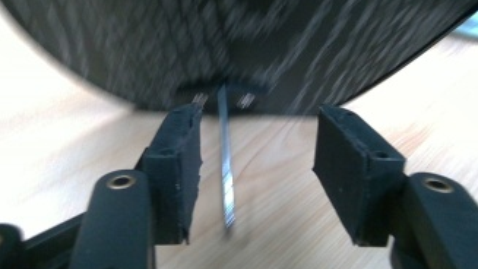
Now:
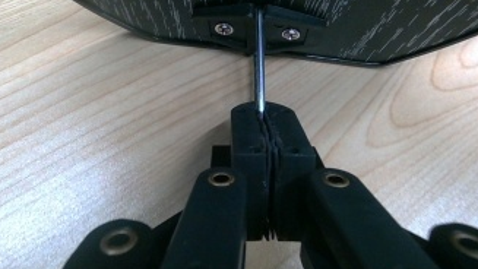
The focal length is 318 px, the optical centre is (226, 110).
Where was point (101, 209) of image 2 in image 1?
hidden
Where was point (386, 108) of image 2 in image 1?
[297, 123]
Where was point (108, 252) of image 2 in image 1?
on the gripper
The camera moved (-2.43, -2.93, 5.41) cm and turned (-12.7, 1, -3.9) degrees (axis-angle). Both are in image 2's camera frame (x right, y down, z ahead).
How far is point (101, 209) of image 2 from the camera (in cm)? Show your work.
Match in image 1: hidden, so can't triangulate
Depth ≈ 9.9 cm
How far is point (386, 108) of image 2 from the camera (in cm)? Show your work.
Match in image 1: (297, 123)
Lens distortion: small
With the camera's turn undone = (297, 123) rotated by (12.7, -1, 3.9) degrees = (293, 57)
Parallax in x = 293 − 386 = -93 px
Pixels from centre = 293 − 226 = 67 px
Depth = (focal length × move right − pixels from centre × move ahead) / parallax = (318 × (-2.43) − 67 × 5.41) / (-93) = (-772.74 − 362.47) / (-93) = -1135.21 / (-93) = 12.2 cm
